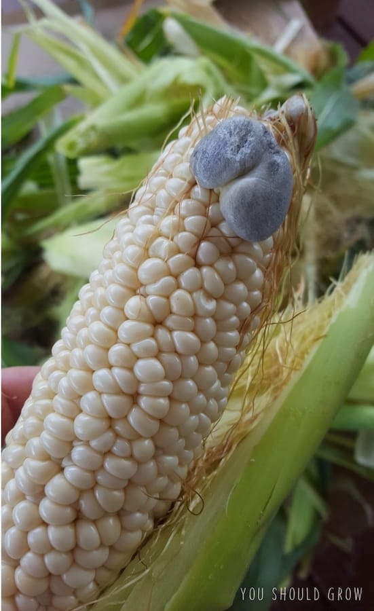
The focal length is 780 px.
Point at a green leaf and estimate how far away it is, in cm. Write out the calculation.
Location: (240, 56)
Endpoints: (164, 11), (309, 85)
Size in pixels = sqrt((309 - 164)^2 + (85 - 11)^2) = 163 px
Actual size: about 11.0 cm
Depth = focal length * actual size / size in pixels = 780 * 11.0 / 163 = 52.6 cm
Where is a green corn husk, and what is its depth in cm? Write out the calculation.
Location: (146, 107)
Endpoints: (61, 152), (216, 68)
Size in pixels = sqrt((216 - 61)^2 + (152 - 68)^2) = 176 px
Actual size: about 11.1 cm
Depth = focal length * actual size / size in pixels = 780 * 11.1 / 176 = 49.2 cm
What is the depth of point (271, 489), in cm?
32.0
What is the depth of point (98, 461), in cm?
29.3
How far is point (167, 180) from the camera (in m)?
0.29
